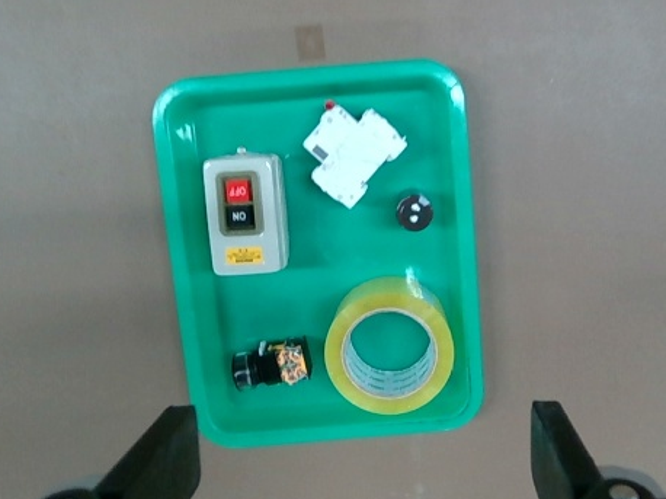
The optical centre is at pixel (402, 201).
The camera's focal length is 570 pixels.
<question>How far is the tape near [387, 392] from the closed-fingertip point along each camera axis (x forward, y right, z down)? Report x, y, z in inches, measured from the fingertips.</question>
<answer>(12.9, -0.1, 4.1)</answer>
